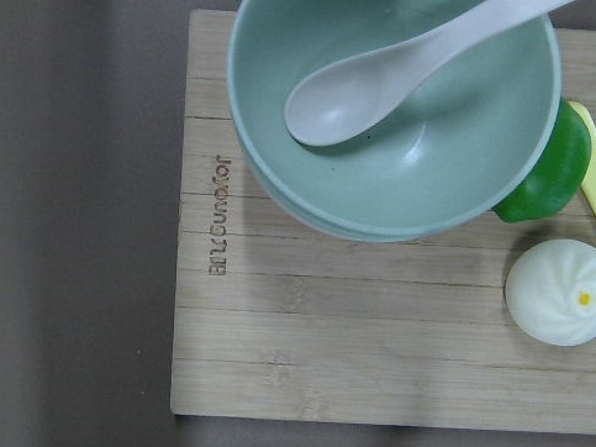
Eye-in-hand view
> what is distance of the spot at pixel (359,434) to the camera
35.3 cm
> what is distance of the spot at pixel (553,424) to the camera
34.4 cm
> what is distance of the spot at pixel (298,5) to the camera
25.7 cm
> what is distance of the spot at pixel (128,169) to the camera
34.7 cm
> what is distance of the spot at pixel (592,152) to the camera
34.0 cm
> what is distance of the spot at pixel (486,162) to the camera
25.4 cm
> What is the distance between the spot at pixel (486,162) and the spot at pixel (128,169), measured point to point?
20.8 cm
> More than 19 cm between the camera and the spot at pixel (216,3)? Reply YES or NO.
YES
